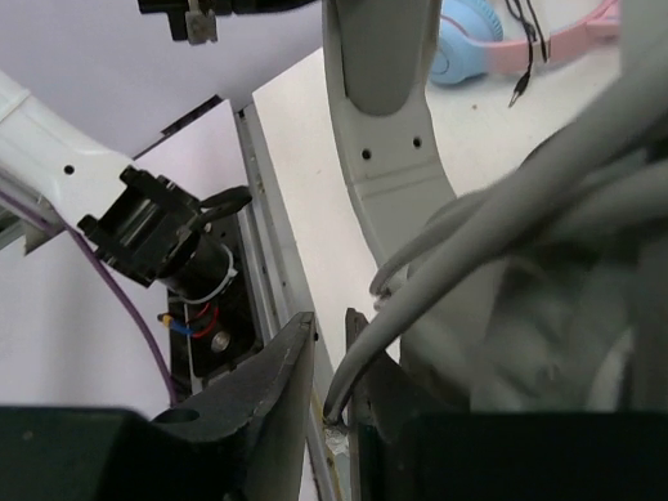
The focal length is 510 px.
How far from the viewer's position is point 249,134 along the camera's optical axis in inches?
25.61

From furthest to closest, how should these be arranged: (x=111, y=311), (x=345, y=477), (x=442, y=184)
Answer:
(x=111, y=311) → (x=345, y=477) → (x=442, y=184)

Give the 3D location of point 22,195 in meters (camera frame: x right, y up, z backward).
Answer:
(-0.426, 0.075, -0.701)

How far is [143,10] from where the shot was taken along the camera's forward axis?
109 mm

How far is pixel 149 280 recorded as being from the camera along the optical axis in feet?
1.35

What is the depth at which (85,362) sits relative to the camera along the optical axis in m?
0.54

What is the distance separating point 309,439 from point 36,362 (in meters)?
0.40

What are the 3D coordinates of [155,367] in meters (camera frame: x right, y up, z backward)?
(-0.173, -0.114, -0.488)

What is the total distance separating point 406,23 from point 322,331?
29.0cm

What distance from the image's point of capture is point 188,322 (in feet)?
1.58

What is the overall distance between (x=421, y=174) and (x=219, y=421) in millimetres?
135

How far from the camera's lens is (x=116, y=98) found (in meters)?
0.67

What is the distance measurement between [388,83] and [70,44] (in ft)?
1.90

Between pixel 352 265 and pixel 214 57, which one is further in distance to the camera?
pixel 214 57

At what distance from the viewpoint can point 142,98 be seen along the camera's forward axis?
2.226 ft

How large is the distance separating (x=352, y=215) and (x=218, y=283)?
0.14m

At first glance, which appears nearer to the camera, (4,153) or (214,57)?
(4,153)

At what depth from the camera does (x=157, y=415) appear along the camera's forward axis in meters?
0.07

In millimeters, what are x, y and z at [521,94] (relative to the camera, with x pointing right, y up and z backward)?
(168, 139, -448)

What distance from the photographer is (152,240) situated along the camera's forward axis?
0.40 meters

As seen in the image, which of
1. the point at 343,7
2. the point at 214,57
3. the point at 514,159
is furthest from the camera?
the point at 214,57
